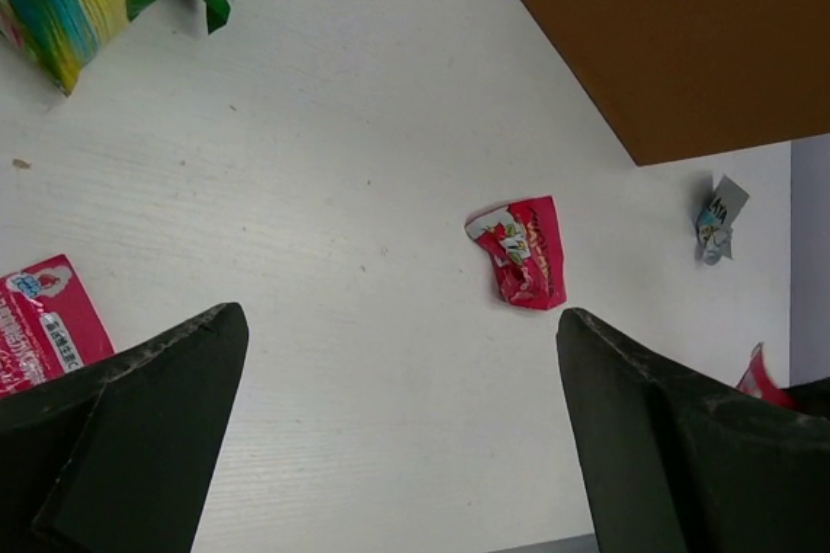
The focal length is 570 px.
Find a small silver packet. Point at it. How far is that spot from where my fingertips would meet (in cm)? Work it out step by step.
Where the fingertips would meet: at (398, 319), depth ≈ 14.9 cm
Small silver packet: at (717, 220), depth ≈ 59.7 cm
Forward = object depth − fingertip depth = 59.7 − 14.9 = 44.8 cm
Right of the fingertips ≈ 31.9 cm
Down from the fingertips ≈ -5.3 cm
Total distance = √(forward² + right² + down²) = √(44.8² + 31.9² + (-5.3)²) = 55.3 cm
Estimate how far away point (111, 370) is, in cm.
9.7
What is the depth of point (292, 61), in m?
0.342
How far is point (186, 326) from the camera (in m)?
0.122
